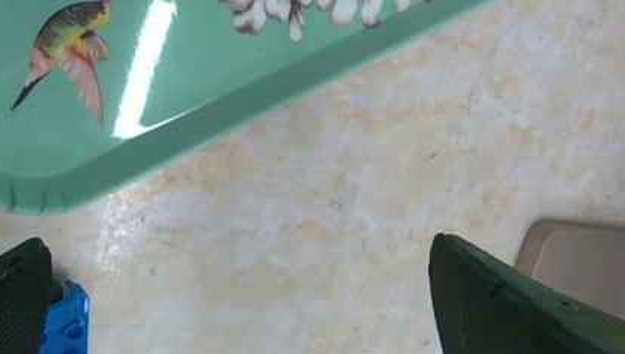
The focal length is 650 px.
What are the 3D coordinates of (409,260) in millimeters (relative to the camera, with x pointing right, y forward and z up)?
(62, 438, -55)

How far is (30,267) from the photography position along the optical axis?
0.420 feet

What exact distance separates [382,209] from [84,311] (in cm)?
19.4

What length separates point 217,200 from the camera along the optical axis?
0.329 m

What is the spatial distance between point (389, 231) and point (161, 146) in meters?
0.180

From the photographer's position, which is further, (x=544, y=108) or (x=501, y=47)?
(x=544, y=108)

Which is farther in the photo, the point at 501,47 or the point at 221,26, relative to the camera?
the point at 501,47

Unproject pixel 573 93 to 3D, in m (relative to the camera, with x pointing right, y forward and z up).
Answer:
(0.186, 0.489, 0.060)

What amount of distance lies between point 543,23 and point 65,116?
320 mm

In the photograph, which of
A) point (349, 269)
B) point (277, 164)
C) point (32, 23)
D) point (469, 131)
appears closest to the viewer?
point (32, 23)

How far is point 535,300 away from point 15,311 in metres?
0.092

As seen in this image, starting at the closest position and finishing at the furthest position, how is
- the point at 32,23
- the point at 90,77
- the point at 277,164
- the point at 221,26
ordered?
1. the point at 32,23
2. the point at 90,77
3. the point at 221,26
4. the point at 277,164

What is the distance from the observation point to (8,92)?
24.6 cm

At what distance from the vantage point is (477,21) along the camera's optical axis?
403mm

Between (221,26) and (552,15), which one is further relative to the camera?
(552,15)

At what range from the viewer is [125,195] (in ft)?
0.972

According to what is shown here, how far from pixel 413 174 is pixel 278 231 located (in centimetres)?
10.2

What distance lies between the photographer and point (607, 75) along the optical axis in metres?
0.509

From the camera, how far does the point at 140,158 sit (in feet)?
0.928

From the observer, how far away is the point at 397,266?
0.433 meters

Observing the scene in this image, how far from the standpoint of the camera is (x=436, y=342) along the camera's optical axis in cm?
48.7

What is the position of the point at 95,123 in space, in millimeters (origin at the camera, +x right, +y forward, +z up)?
(-94, 272, 23)

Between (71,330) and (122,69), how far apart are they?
0.117 meters
